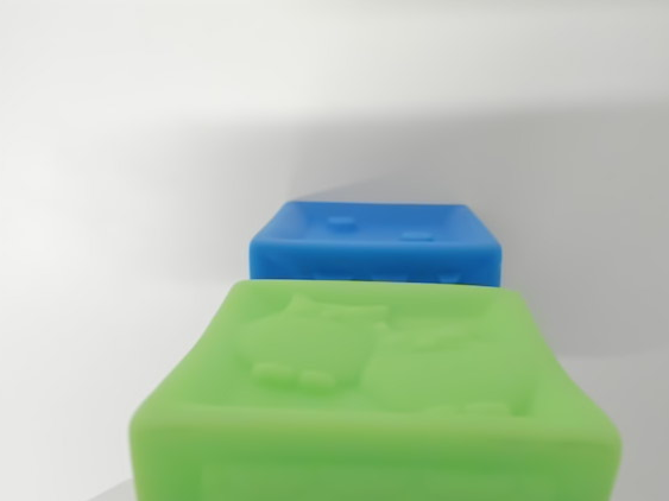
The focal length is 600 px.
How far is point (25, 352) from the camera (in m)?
0.190
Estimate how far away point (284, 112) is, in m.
0.168
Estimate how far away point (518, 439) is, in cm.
7.0
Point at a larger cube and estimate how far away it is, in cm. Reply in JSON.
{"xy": [373, 439], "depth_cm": 7.0}
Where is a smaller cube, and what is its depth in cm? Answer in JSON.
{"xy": [376, 245], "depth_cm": 12.7}
